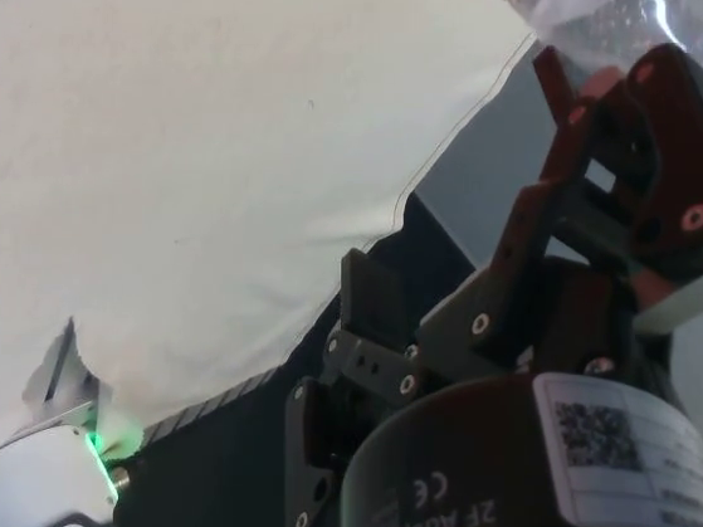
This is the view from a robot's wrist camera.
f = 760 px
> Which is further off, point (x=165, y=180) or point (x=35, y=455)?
point (x=35, y=455)
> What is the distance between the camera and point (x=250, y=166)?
0.601 meters
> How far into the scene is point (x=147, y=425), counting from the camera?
1.018 meters
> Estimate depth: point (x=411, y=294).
1.659 meters
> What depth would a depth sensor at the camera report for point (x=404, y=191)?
0.874 meters
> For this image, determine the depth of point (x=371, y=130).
0.683 meters
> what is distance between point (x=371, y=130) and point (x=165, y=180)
0.215 meters
